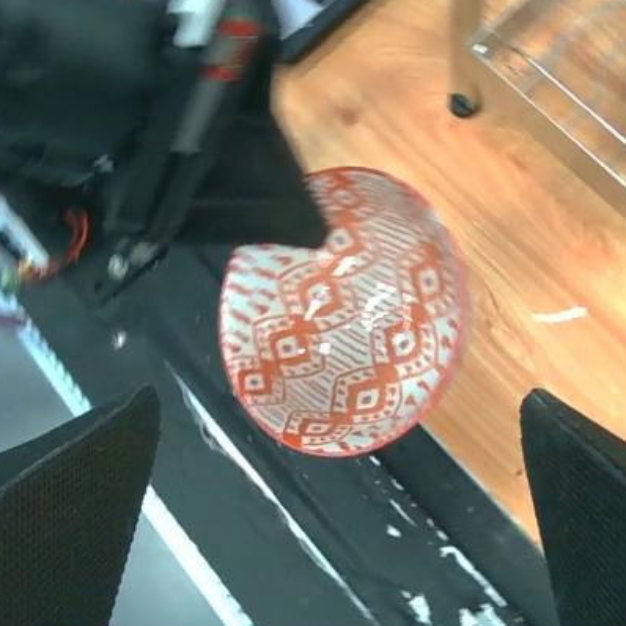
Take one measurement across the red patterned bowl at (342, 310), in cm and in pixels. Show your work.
True size ≈ 11.2 cm
Edges: (248, 415), (440, 224)
Apparent size = √((440 - 248)² + (415 - 224)²) = 271 px
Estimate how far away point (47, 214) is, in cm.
48.6
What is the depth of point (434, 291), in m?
0.294
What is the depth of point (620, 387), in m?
0.406
